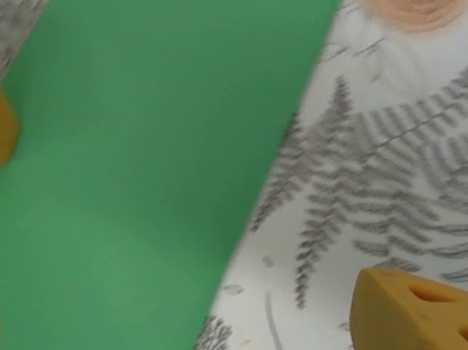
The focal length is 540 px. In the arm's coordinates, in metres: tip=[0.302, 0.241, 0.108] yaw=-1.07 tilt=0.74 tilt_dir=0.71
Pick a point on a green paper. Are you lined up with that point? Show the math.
Green paper: pixel (141, 116)
Where the gripper would land if lowered vertically: (225, 274)
Offset right in the image ≈ -0.029 m
Offset up in the image ≈ 0.055 m
Image right, in the arm's axes = (cos(yaw), sin(yaw)) = (cos(-1.07), sin(-1.07)) = (0.480, -0.877)
Image up, in the arm's axes = (-sin(yaw), cos(yaw)) = (0.877, 0.480)
Move = offset right × image right + offset up × image up = -0.029 × (0.480, -0.877) + 0.055 × (0.877, 0.480) = (0.034, 0.052) m
Goal = tip + move = (0.302, 0.241) + (0.034, 0.052) = (0.336, 0.293) m
Length of the move = √(0.034² + 0.052²) = 0.062 m
Lined up (within 0.02 m)? 0.062 ≥ 0.02, so no
